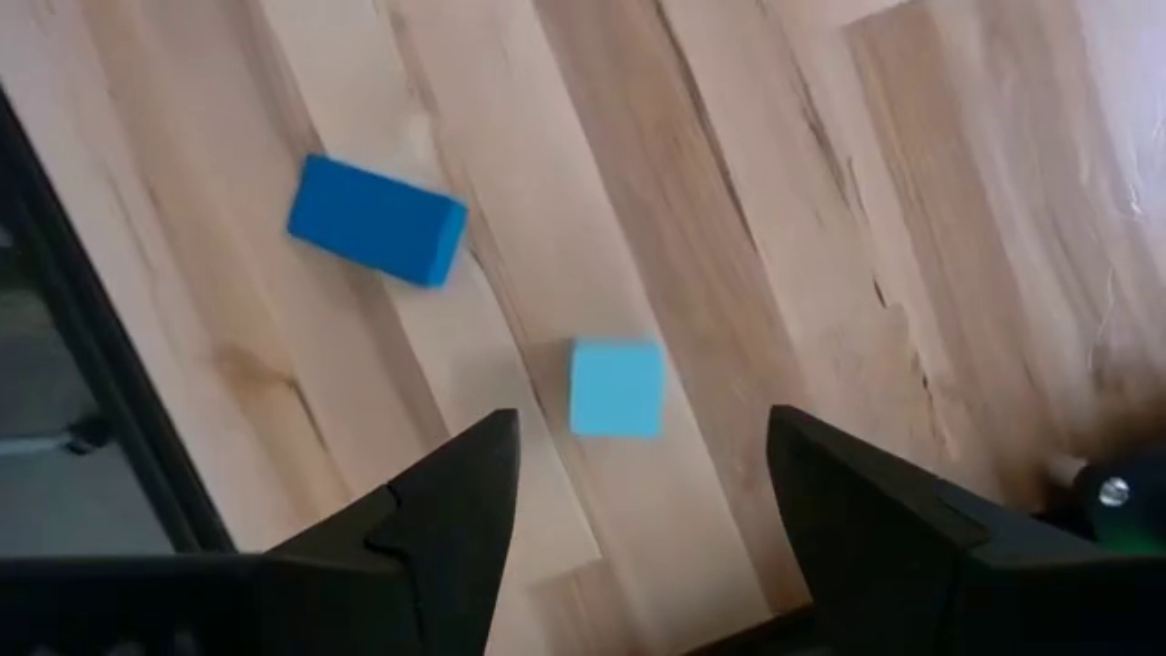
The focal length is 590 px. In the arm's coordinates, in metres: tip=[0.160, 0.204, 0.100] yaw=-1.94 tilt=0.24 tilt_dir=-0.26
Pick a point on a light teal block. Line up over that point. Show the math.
Light teal block: at (616, 365)
Going straight down, the gripper lands at: (634, 355)
Error right in the picture: about -0.005 m
Error up in the picture: about -0.003 m
Picture right, in the arm's axes = (cos(yaw), sin(yaw)) = (cos(-1.94), sin(-1.94)) = (-0.361, -0.933)
Picture up, in the arm's axes = (-sin(yaw), cos(yaw)) = (0.933, -0.361)
Move = error right * picture right + error up * picture up = -0.005 * (-0.361, -0.933) + (-0.003) * (0.933, -0.361) = (-0.001, 0.006) m
New position = tip + move = (0.160, 0.204) + (-0.001, 0.006) = (0.159, 0.210) m
Length of the move = sqrt((-0.001)^2 + 0.006^2) = 0.006 m
Lined up before the move (within 0.02 m)? 0.006 < 0.02, so yes
